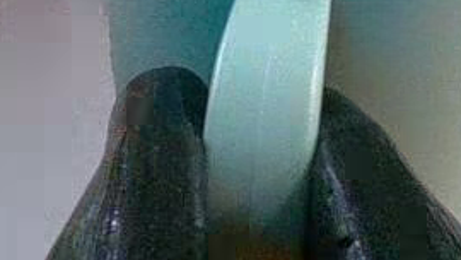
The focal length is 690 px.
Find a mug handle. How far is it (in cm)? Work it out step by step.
Pixel: (262, 117)
Endpoints: (207, 154), (308, 166)
Size in the image = √((308 - 207)² + (166 - 154)²) = 102 px
Real size ≈ 1.0 cm
Depth = focal length · real size / size in the image = 690 · 1.0 / 102 = 6.8 cm
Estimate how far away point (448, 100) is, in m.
0.115
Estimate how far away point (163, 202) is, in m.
0.064
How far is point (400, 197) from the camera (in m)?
0.066
